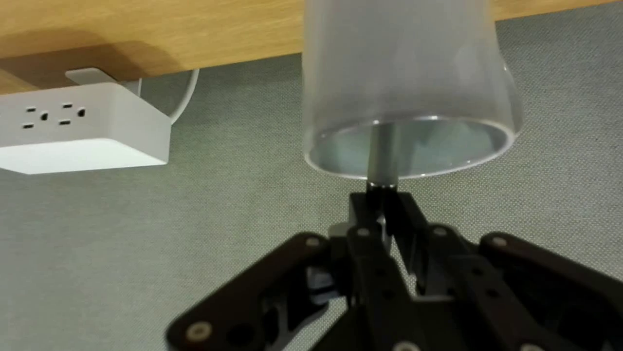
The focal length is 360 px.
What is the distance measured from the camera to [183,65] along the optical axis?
31.7cm

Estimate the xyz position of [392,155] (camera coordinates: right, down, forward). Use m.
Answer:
(0.034, -0.009, 0.157)

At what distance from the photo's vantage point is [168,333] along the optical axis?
81mm

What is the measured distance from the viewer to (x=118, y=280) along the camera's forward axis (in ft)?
1.342

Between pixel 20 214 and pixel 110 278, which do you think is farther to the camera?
pixel 20 214

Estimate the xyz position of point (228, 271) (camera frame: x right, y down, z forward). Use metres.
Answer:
(-0.093, 0.100, 0.382)

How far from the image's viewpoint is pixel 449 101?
0.125 meters

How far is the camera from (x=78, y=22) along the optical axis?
256 millimetres

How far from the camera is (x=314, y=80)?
149mm

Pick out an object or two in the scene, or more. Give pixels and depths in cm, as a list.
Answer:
- marker (382, 153): 15.6 cm

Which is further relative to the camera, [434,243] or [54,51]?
[54,51]

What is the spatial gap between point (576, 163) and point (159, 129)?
1.229 ft

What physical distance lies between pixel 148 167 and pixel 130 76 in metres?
0.127

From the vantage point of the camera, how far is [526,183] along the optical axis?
33.7cm

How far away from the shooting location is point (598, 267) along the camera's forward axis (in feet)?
1.025

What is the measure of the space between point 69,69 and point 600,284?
0.389m

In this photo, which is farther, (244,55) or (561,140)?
(561,140)

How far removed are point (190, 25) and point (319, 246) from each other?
220 millimetres
